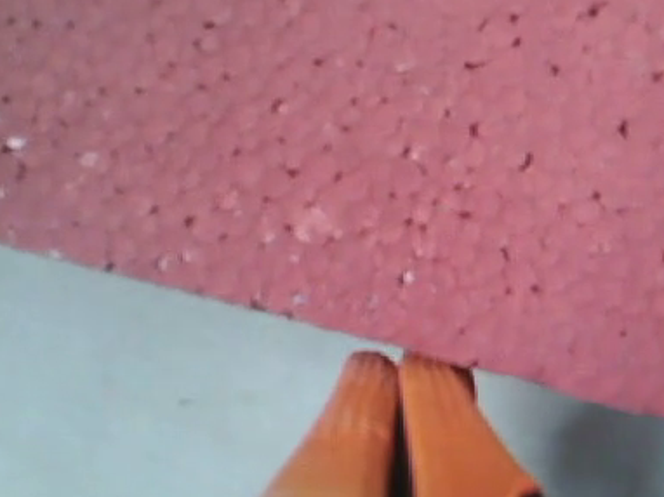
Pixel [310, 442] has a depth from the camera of 92 millimetres.
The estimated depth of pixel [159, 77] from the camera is 113 millimetres.
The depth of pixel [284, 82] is 110 millimetres.
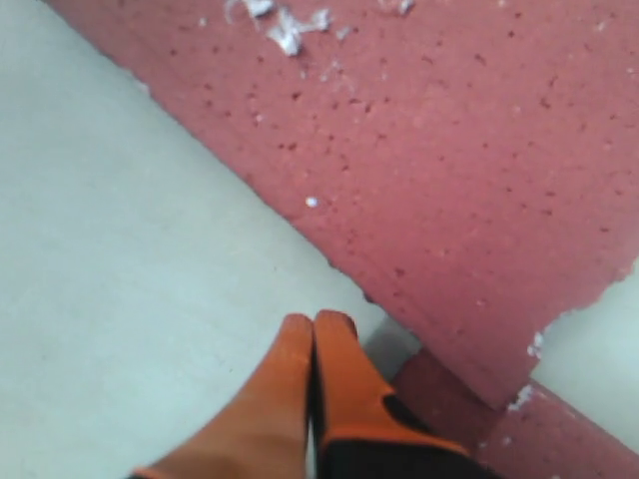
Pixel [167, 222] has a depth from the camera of 150 millimetres.
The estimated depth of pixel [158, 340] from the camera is 155 millimetres.
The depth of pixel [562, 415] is 130 millimetres.
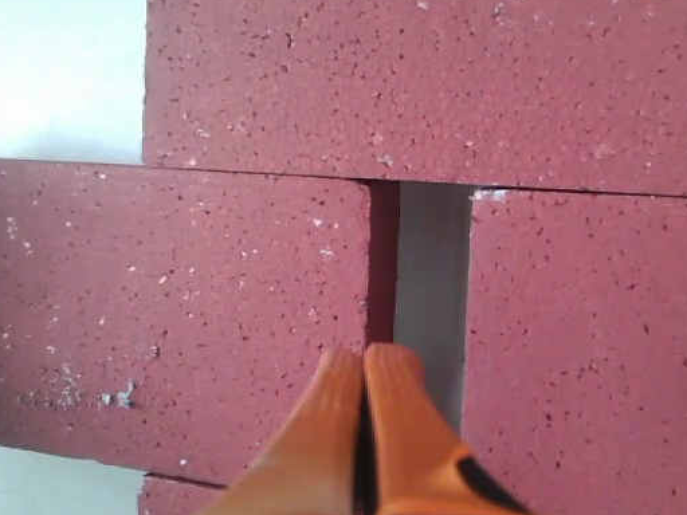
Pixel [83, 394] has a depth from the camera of 279 millimetres.
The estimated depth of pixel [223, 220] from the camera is 252 millimetres.
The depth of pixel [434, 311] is 272 millimetres.
